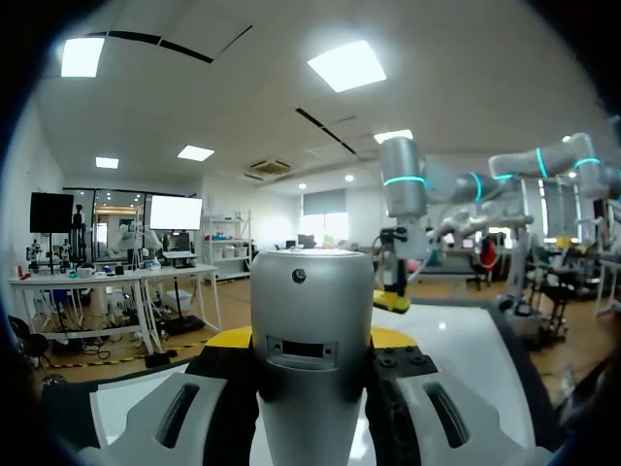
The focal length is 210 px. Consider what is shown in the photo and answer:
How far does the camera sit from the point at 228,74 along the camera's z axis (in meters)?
1.404

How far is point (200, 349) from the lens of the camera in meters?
1.498

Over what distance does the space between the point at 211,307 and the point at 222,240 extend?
77.85 inches

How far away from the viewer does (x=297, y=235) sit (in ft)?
21.497

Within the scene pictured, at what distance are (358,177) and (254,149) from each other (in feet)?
8.450

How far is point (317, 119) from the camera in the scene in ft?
8.206

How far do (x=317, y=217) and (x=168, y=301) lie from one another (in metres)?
4.498

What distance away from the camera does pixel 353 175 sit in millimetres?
4640

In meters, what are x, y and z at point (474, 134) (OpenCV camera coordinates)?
(2.573, -1.707, 2.228)

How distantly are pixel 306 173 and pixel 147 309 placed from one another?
417.3 cm

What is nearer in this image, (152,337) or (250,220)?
(152,337)

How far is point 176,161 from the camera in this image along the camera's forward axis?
3.253 m

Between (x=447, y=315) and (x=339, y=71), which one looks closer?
(x=447, y=315)

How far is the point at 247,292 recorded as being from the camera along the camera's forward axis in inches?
146.32

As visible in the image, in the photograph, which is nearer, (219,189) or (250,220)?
(219,189)

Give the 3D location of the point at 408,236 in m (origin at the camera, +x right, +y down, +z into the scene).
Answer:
(0.195, -0.008, 0.398)

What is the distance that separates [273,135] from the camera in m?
2.881

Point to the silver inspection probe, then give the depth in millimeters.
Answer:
(312,320), 68 millimeters
